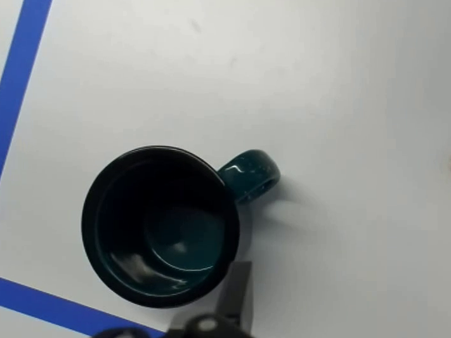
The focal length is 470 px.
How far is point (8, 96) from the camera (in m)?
0.393
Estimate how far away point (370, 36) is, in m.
0.373
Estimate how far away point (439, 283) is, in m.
0.378
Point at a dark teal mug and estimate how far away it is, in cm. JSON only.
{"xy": [160, 208], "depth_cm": 37.4}
